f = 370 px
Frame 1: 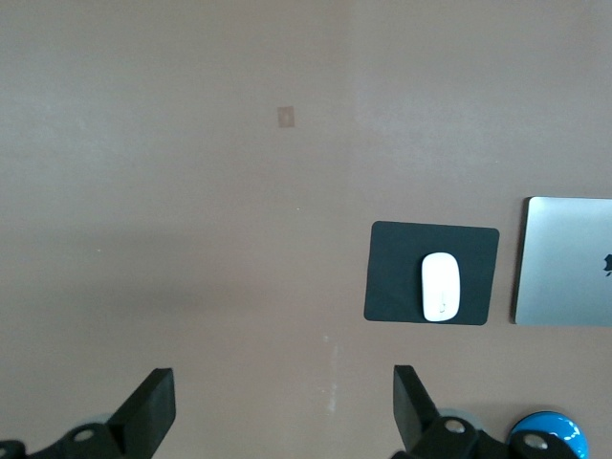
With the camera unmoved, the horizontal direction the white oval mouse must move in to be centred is left.
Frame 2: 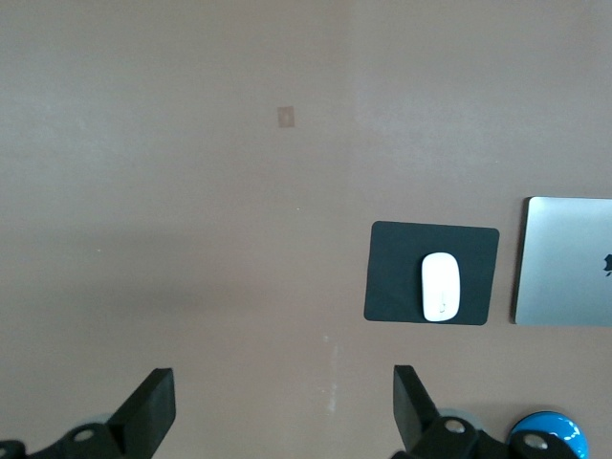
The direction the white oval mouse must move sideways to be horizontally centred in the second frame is left.
